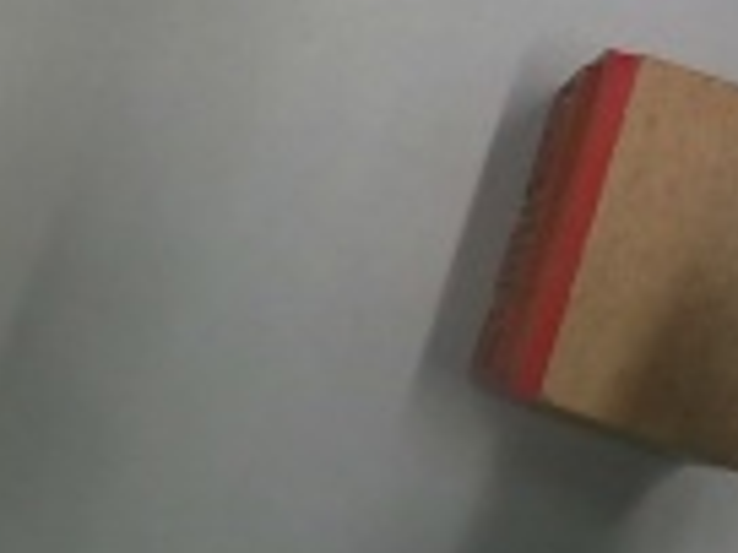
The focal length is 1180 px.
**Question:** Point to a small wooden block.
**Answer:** [664, 262]

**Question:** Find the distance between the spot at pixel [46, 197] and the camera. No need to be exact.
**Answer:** roughly 12 cm

